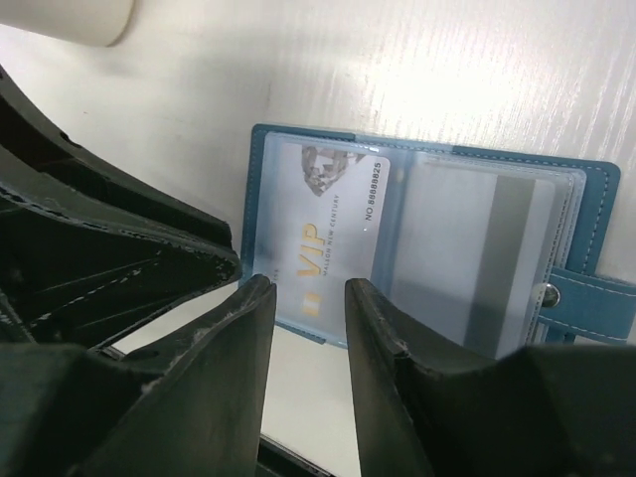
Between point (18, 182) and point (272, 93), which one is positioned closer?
point (18, 182)

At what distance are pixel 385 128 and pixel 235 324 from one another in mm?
116

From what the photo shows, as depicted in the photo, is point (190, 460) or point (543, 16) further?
point (543, 16)

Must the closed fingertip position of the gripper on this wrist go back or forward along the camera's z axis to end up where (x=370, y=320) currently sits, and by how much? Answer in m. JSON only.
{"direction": "back", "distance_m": 0.054}

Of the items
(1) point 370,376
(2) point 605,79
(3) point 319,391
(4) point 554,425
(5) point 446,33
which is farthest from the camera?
(3) point 319,391

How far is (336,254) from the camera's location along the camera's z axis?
177 millimetres

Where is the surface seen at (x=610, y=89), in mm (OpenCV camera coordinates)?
(103, -51, 135)

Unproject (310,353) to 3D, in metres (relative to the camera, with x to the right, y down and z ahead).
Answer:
(-0.003, 0.062, 0.205)

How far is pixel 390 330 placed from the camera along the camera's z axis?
0.290 feet

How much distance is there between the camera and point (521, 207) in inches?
5.62

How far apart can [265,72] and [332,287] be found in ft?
0.37

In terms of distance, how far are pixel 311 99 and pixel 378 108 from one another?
34 mm

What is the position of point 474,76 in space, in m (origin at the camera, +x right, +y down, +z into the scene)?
(0.063, -0.063, 0.154)

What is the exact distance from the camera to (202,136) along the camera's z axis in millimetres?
219

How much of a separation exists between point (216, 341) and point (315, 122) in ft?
0.43

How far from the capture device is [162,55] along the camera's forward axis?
0.23m

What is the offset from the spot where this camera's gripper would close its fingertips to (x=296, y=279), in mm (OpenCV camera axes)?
(-7, 3, 41)

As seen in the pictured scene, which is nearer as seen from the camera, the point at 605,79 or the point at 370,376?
the point at 370,376

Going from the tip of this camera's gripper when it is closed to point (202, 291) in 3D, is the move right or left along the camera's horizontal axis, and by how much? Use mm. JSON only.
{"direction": "left", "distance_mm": 46}

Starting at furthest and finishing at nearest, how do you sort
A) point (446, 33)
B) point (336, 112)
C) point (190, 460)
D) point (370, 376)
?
point (336, 112), point (446, 33), point (370, 376), point (190, 460)

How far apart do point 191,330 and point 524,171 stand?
0.421ft

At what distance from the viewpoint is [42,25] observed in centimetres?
20.1

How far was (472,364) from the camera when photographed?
66 mm

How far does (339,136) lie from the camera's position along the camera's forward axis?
179 mm

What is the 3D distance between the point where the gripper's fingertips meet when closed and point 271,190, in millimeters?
63

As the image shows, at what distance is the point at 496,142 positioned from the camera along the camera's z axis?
6.02 inches

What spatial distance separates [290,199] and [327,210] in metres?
0.02
